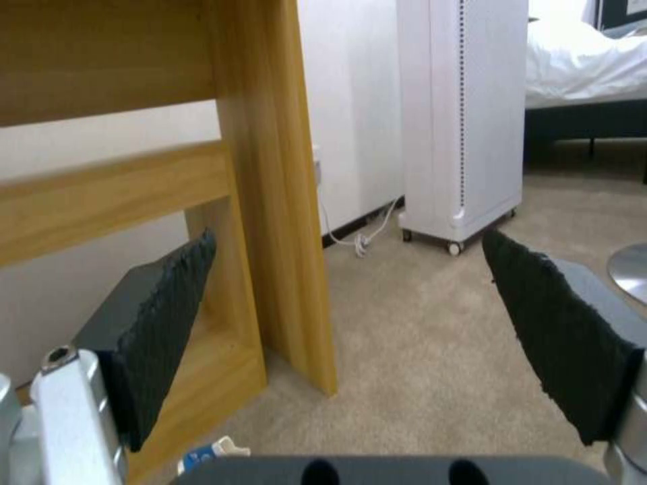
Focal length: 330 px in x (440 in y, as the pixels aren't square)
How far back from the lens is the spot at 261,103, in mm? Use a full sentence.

From the viewpoint of this photo, the spot at 261,103 is 716mm away.

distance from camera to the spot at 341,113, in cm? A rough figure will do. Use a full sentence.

The camera is separated from the spot at 341,113 by 160cm.

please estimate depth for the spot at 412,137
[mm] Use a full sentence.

In camera coordinates, the spot at 412,137 has a depth of 1323mm.

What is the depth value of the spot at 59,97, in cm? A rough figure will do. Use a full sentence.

The spot at 59,97 appears at a camera distance of 65cm.

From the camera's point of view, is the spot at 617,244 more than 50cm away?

Yes

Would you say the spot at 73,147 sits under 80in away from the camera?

Yes

